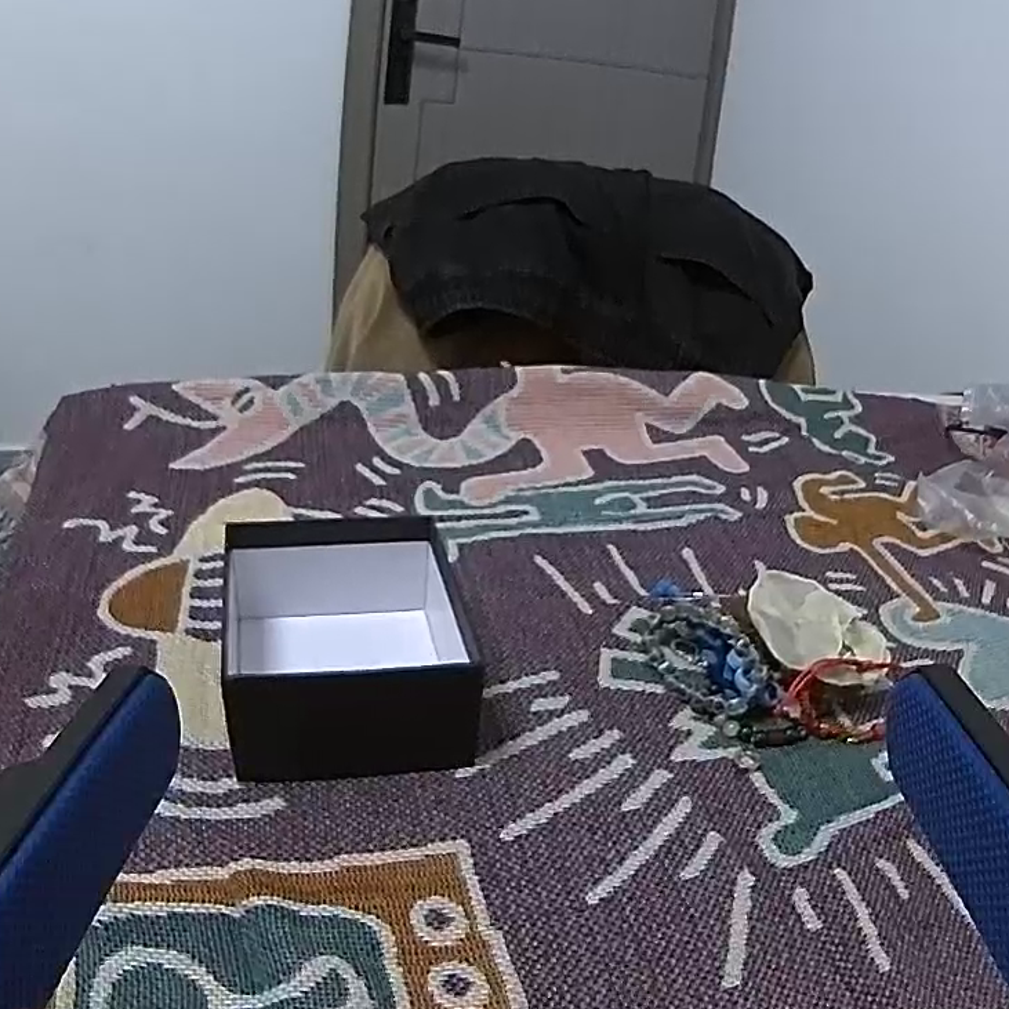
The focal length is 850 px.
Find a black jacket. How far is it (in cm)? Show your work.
Position in the image: (654, 275)
Edges: (369, 232), (808, 293)
Span in pixels = sqrt((808 - 369)^2 + (293 - 232)^2) = 443 px
Real span ≈ 49.6 cm
Distance from the camera = focal length * real span / span in pixels = 850 * 49.6 / 443 = 95.2 cm
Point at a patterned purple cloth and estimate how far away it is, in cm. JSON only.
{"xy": [624, 984], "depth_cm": 25.2}
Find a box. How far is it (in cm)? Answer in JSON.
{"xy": [348, 648], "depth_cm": 40.8}
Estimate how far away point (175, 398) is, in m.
0.606
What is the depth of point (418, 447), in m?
0.621
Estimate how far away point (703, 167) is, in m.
2.007
